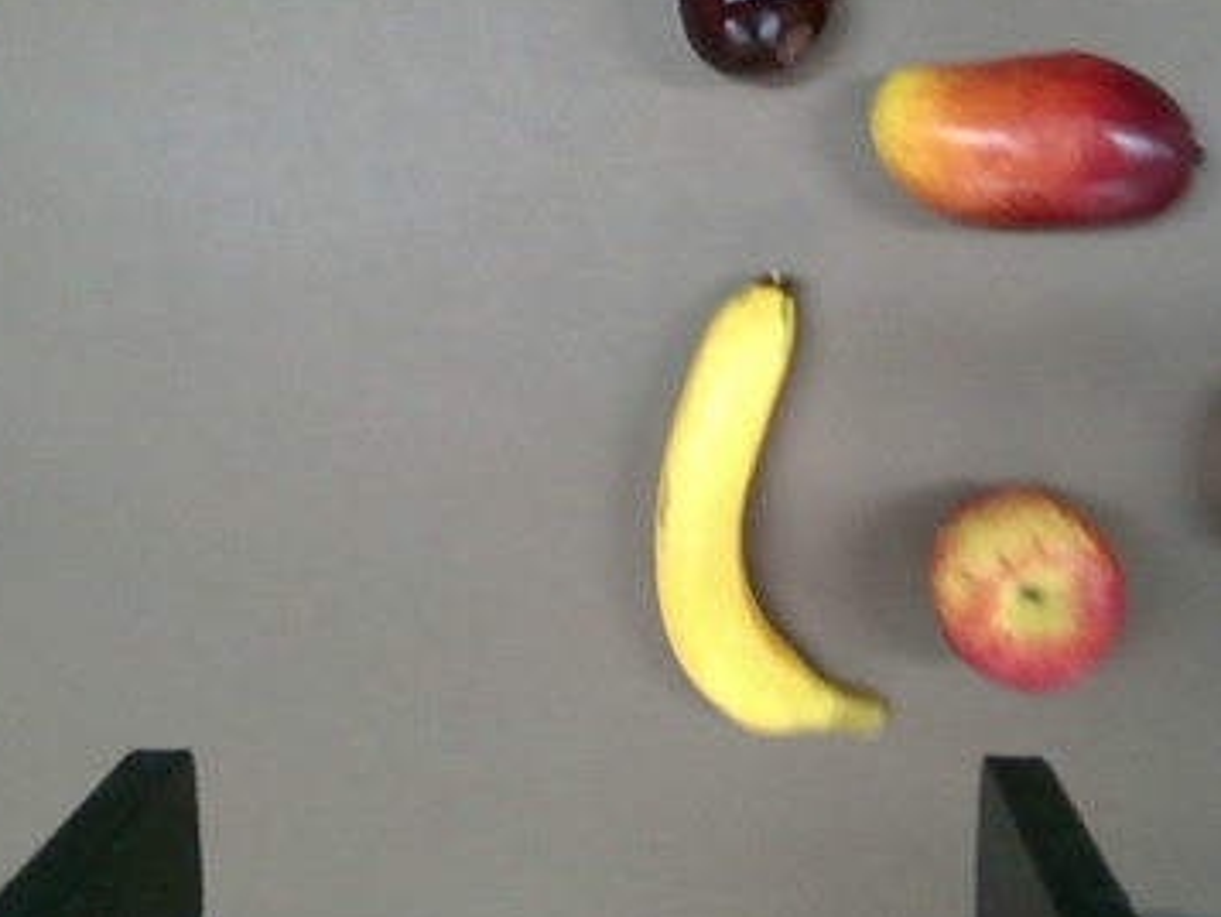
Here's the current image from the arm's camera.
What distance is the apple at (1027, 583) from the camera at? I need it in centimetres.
48.9 cm.
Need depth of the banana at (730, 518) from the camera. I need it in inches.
21.0 in.
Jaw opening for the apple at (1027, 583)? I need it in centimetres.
7.2 cm.
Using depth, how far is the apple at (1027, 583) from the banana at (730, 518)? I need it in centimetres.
11.8 cm.
